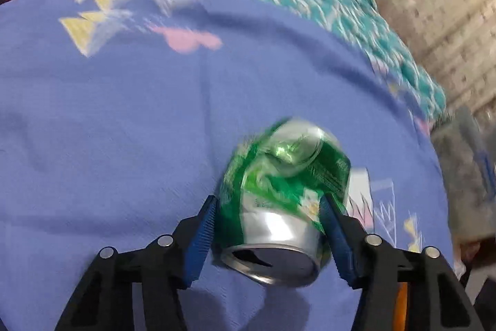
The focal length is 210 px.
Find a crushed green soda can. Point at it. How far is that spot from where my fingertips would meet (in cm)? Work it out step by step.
Where the fingertips would meet: pixel (270, 204), depth ≈ 13.1 cm
Crushed green soda can: pixel (269, 234), depth ≈ 9.5 cm
Ahead = object depth − fingertip depth = 9.5 − 13.1 = -3.6 cm
Right of the fingertips ≈ -0.1 cm
Down from the fingertips ≈ 0.5 cm
Total distance = √(ahead² + right² + down²) = √((-3.6)² + (-0.1)² + 0.5²) = 3.6 cm
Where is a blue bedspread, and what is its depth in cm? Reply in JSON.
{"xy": [133, 87], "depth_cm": 13.8}
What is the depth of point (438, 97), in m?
0.675
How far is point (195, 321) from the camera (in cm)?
9.1
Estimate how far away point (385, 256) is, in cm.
6.3
